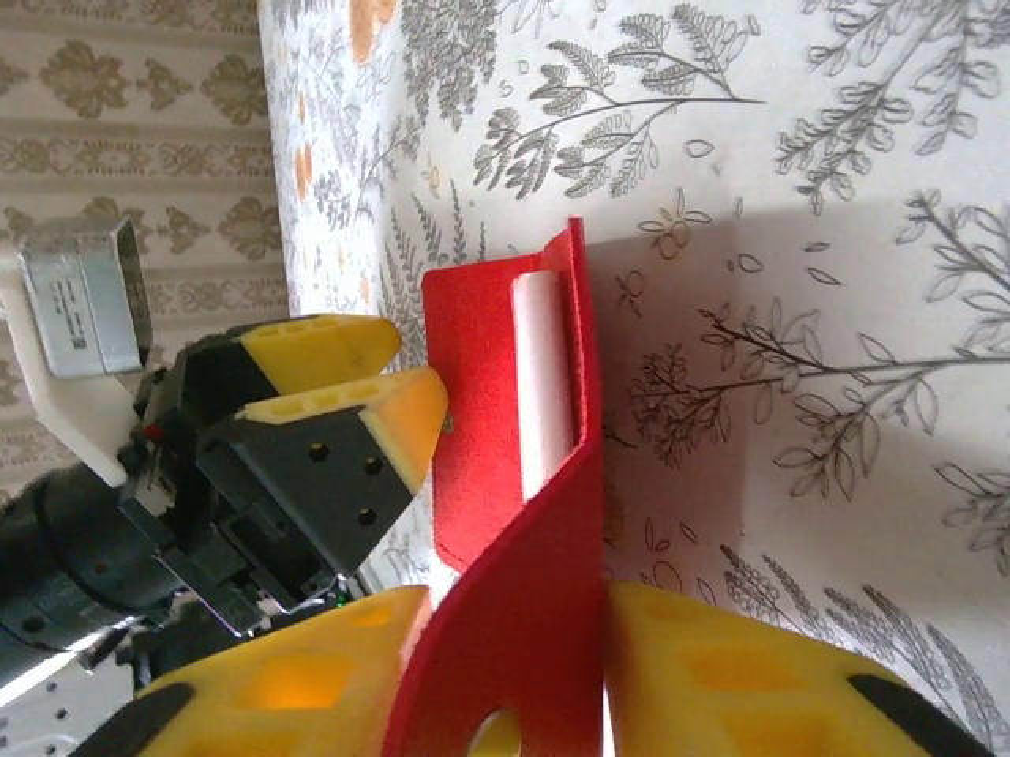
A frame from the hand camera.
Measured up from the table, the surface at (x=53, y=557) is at 5.3 inches.
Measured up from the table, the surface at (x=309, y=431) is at 2.3 inches.
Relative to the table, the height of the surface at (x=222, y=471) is 3.3 inches.
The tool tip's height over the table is 1.8 inches.
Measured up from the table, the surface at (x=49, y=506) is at 5.3 inches.
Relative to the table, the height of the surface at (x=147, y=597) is 4.4 inches.
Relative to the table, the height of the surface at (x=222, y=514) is 3.3 inches.
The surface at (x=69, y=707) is 7.2 inches above the table.
